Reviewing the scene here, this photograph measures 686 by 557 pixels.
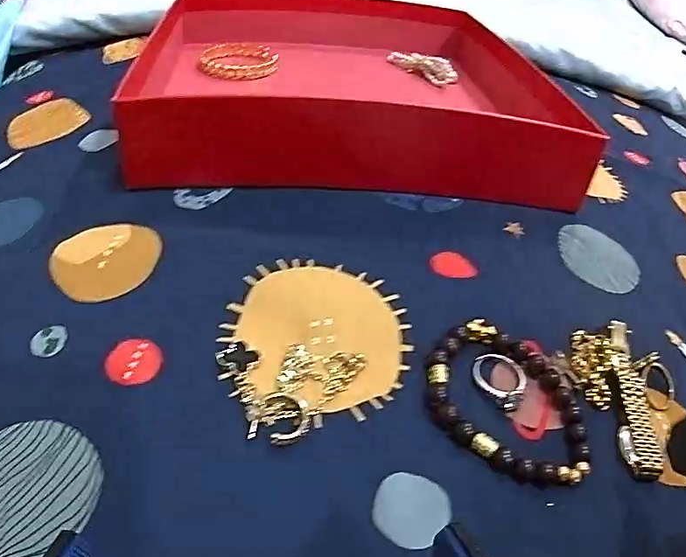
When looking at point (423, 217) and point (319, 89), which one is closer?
point (423, 217)

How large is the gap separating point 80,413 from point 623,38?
2.624 feet

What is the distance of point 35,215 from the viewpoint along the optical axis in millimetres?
229

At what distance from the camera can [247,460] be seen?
153mm

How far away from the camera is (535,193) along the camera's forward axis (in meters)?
0.272

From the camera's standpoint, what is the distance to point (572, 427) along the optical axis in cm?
17.7

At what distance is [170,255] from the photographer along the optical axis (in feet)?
0.705

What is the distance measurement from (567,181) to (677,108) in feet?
1.286

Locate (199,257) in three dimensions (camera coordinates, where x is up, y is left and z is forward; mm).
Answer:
(10, 58, 216)

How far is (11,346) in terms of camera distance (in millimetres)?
170

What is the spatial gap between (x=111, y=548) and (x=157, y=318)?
0.088 m

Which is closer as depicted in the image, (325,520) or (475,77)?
(325,520)

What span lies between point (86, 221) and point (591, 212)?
0.885 feet

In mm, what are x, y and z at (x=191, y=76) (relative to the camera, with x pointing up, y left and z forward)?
(149, 102, 358)

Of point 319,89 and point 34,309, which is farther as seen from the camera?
point 319,89

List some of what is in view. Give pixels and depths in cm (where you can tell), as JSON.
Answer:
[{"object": "pale chain", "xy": [424, 66]}, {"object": "red box", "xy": [346, 148], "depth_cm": 24.6}, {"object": "dark bead bracelet", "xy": [512, 401]}, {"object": "gold bracelet", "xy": [238, 60]}]

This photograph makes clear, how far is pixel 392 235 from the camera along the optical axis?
0.796 feet

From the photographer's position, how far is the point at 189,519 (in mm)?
135
